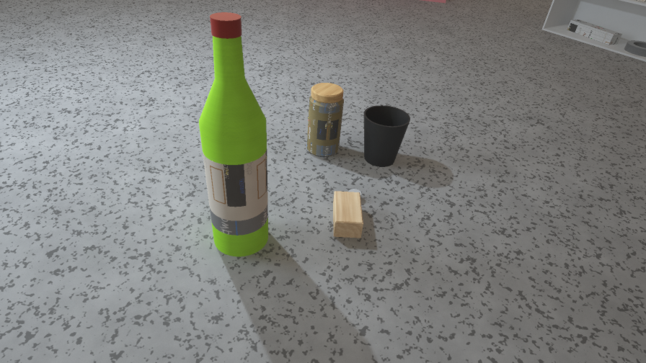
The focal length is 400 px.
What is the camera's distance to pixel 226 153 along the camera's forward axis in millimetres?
448

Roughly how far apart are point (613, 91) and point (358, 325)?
1.099m

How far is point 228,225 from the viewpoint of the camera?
513 millimetres

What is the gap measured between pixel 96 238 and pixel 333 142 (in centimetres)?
40.6

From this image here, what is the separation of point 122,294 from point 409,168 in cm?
50.3

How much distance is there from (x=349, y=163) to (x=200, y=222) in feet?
0.953

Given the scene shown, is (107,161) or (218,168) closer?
(218,168)

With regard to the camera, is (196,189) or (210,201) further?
(196,189)

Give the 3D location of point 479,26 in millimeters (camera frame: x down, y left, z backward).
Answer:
(-612, -618, -1595)

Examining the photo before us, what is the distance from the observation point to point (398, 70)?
1148 millimetres

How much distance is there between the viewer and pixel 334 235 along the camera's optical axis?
58.7 centimetres

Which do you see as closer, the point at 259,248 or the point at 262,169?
the point at 262,169

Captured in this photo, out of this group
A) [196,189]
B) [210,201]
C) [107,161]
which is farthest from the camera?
[107,161]

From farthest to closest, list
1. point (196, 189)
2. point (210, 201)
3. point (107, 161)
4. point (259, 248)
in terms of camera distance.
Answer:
point (107, 161) > point (196, 189) > point (259, 248) > point (210, 201)

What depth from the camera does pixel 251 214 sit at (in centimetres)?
51.0

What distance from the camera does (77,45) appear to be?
1136 millimetres

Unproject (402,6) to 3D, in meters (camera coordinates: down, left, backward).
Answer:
(-0.764, -0.348, -1.770)

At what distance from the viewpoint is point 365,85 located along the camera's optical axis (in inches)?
41.16

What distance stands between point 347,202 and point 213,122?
9.85 inches

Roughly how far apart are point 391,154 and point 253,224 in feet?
1.033

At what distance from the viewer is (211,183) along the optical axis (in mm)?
484

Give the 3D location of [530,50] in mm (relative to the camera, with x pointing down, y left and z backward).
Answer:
(-451, -711, -1388)

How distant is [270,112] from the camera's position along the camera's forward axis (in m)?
0.888
